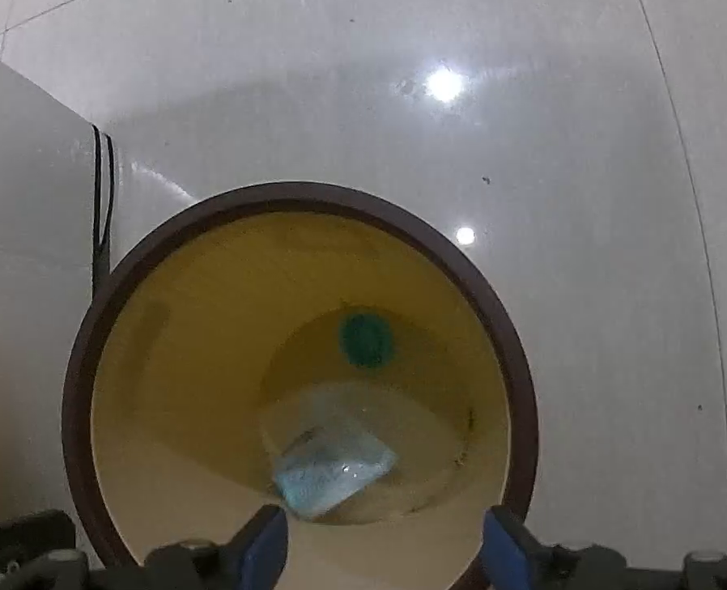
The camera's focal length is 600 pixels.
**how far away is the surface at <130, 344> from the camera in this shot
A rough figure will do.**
Approx. 343 millimeters.

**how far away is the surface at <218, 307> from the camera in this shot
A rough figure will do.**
Approx. 407 millimeters.

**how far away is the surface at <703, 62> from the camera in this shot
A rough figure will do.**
Approx. 535 millimeters.

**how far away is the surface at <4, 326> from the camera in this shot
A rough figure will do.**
Approx. 424 millimeters.

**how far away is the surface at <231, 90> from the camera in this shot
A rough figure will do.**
Approx. 614 millimeters.

